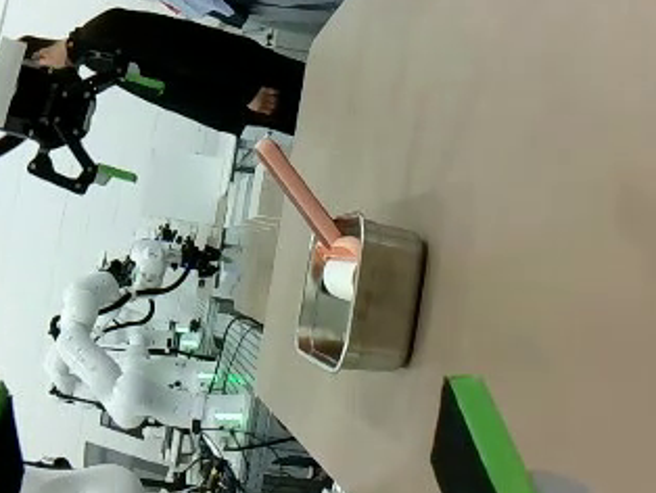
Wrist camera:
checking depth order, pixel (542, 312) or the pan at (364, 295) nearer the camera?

Pixel (542, 312)

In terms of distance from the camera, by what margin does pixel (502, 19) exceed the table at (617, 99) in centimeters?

Around 15.1 cm

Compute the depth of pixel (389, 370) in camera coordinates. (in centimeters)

Around 59.5 cm

